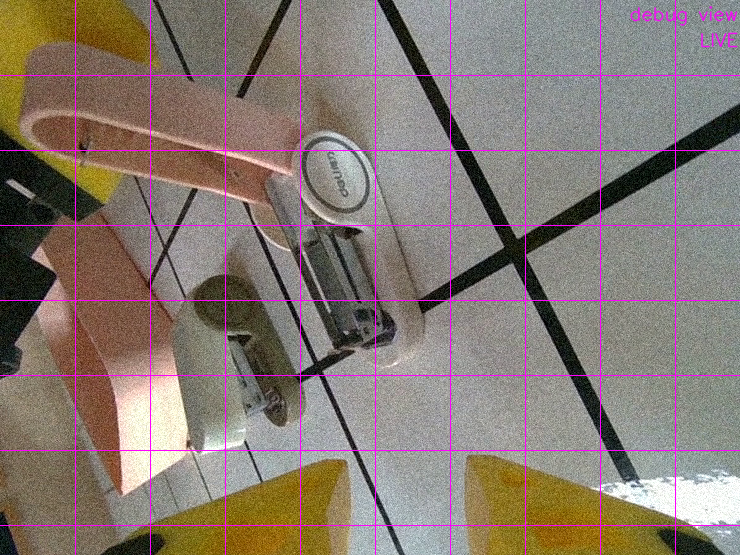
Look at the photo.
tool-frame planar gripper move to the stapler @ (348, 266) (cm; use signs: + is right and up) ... (-1, +2)
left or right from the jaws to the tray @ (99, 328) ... left
